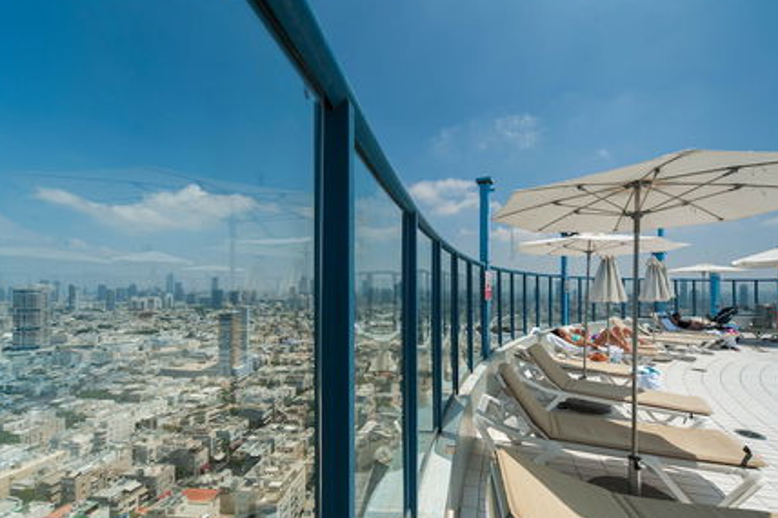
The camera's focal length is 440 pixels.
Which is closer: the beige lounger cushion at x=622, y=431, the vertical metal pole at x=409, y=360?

the vertical metal pole

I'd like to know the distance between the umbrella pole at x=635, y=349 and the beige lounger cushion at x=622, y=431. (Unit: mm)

666 mm

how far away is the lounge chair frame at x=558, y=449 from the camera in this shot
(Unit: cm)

293.3 cm

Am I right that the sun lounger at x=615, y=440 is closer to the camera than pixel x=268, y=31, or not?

no

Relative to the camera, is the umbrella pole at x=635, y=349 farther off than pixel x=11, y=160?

yes

